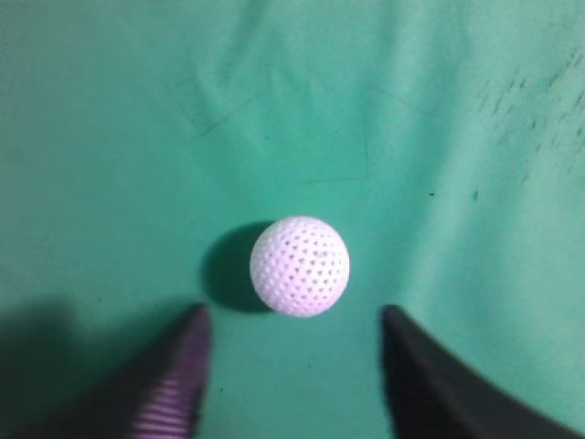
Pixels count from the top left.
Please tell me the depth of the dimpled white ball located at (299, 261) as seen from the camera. 15.9 cm
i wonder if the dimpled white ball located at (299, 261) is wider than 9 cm no
